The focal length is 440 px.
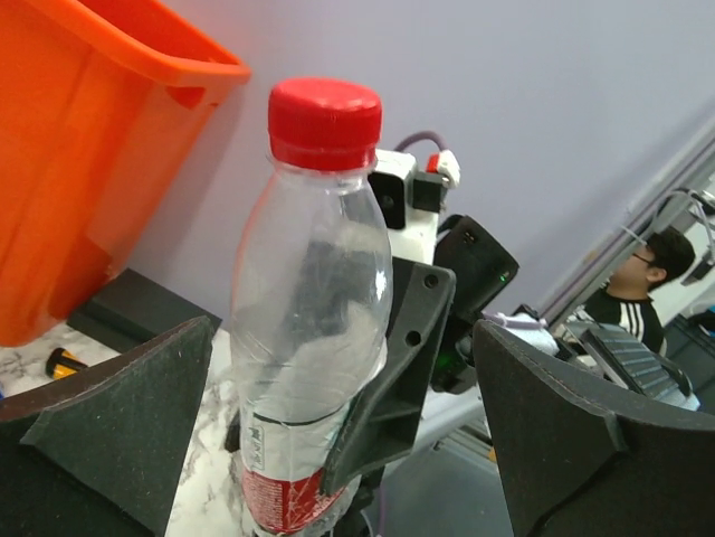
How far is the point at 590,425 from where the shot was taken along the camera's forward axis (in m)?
0.074

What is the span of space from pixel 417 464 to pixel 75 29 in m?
0.757

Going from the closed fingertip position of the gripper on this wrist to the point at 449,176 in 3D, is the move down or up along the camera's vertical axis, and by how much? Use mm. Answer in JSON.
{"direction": "up", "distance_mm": 76}

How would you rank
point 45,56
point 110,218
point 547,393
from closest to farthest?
1. point 547,393
2. point 45,56
3. point 110,218

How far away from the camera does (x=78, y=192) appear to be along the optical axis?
0.408 m

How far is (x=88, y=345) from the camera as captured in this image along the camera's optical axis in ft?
1.839

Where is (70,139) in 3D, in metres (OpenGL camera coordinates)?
(-0.254, 0.117, -0.378)

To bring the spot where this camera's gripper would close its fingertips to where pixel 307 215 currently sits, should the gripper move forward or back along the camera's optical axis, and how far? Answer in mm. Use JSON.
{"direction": "back", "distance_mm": 24}

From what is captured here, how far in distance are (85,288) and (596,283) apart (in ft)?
2.410

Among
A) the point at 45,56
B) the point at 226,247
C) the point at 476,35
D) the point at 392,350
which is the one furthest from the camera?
the point at 226,247

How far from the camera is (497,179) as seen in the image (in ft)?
2.197

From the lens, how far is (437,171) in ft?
0.840

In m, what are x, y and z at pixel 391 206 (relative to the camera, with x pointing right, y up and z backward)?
(0.017, 0.038, -0.248)

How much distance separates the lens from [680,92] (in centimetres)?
61.1

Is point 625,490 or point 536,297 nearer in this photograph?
point 625,490

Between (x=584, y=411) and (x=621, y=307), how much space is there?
5.094 feet

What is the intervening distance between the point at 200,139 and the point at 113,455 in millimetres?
638

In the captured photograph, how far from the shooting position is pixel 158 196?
61.2 centimetres

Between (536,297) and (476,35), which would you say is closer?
(476,35)

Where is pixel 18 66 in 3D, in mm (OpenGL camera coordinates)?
(-277, 167, -350)

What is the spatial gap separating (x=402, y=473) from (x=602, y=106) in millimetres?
646

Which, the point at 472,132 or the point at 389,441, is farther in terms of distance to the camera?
the point at 472,132

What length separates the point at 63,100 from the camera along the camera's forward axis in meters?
0.361

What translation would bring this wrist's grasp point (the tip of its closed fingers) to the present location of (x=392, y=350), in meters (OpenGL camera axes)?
(0.022, -0.018, -0.060)

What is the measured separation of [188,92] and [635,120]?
0.603 metres

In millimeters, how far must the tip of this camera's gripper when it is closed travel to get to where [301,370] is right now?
19

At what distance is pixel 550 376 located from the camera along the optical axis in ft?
0.311
